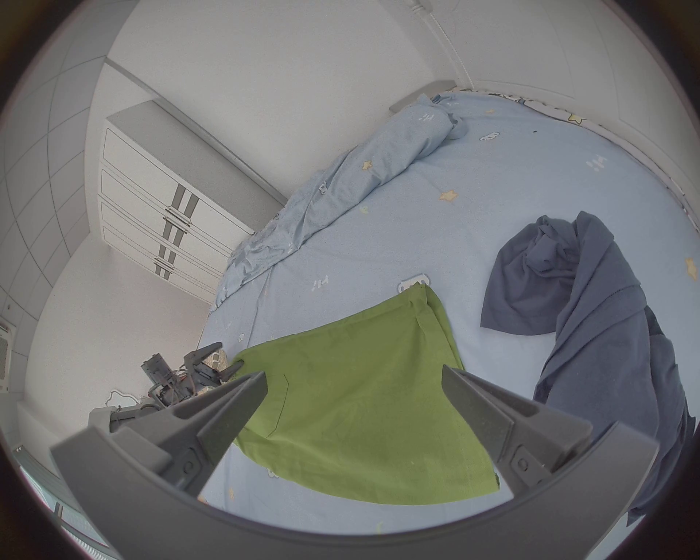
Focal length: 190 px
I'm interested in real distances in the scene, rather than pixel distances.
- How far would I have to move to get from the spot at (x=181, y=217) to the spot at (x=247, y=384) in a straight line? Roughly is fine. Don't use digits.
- One hundred seventy-one centimetres
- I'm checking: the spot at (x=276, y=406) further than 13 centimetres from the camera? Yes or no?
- Yes
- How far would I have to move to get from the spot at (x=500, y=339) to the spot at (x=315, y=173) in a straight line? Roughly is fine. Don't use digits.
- Eighty-four centimetres
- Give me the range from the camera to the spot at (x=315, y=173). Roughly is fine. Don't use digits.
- Seventy-five centimetres
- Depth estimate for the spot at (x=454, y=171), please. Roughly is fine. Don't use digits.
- Thirty-four centimetres
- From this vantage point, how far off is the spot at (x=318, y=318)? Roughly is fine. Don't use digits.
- Thirty-eight centimetres
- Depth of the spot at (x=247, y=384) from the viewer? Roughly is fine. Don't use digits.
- Seven centimetres
